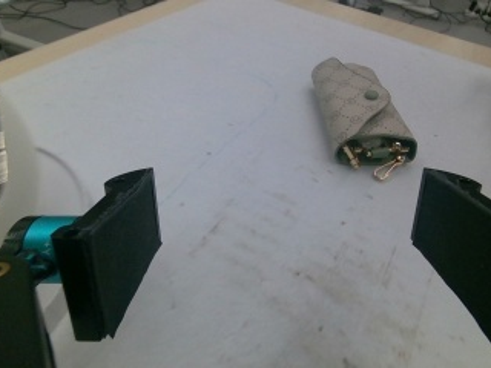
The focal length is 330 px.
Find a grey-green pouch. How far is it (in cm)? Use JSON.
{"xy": [372, 140], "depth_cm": 23.4}
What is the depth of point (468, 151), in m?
0.270
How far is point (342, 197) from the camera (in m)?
0.227
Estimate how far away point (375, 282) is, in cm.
18.3
